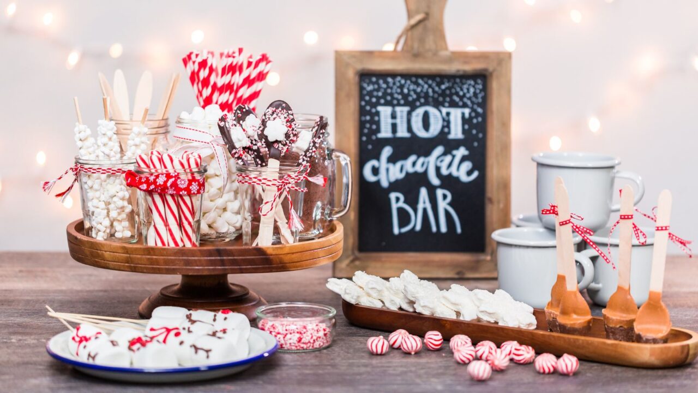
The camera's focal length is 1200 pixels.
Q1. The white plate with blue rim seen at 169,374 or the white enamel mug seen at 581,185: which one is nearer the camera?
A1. white plate with blue rim

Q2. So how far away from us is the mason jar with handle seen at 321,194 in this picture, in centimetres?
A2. 140.3

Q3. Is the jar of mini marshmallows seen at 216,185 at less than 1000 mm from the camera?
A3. No

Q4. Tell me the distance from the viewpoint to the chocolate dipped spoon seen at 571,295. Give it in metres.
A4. 1.232

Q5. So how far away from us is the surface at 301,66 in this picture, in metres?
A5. 1.829

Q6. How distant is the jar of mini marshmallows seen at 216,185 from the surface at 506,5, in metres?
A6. 0.660

